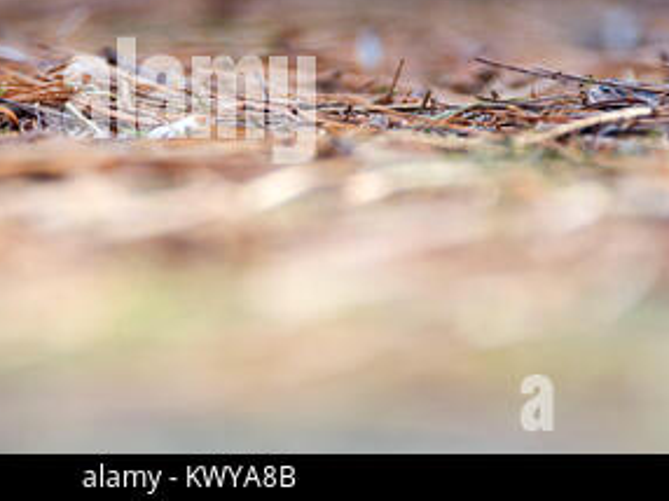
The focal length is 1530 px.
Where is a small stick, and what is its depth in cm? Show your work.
Location: (585, 125)
Endpoints: (518, 141), (651, 108)
Apparent size = √((651 - 518)² + (141 - 108)²) = 137 px
Actual size ≈ 6.0 cm
Depth = focal length · actual size / apparent size = 1530 · 6.0 / 137 = 67.0 cm
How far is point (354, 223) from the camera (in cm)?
57.4
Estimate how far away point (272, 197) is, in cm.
59.7
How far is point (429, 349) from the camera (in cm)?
51.5
